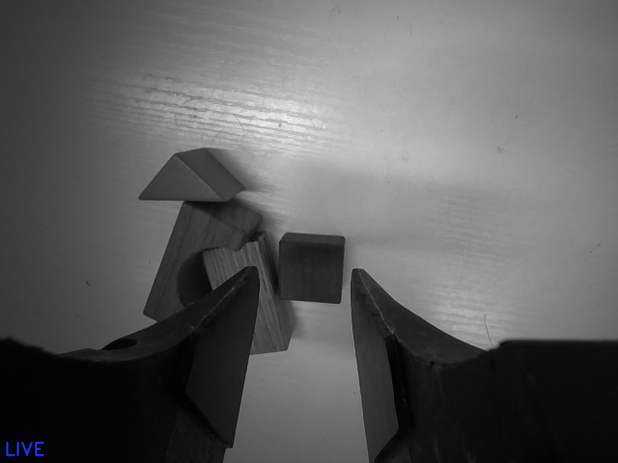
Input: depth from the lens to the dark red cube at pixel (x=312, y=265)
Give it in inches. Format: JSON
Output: {"result_in": 6.9}
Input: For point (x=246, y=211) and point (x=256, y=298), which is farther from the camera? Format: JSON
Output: {"result": "point (x=246, y=211)"}
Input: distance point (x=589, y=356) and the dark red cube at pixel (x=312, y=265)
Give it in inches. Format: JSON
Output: {"result_in": 5.7}
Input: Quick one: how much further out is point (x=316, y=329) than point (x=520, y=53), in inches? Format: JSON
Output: {"result_in": 1.8}
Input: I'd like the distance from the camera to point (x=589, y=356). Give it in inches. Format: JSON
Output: {"result_in": 1.3}
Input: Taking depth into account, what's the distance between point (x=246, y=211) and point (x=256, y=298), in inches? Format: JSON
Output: {"result_in": 1.9}
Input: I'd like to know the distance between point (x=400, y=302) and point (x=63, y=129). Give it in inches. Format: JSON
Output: {"result_in": 7.4}
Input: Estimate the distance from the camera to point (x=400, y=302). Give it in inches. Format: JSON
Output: {"result_in": 7.6}
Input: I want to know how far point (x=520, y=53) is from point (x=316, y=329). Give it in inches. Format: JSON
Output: {"result_in": 6.3}
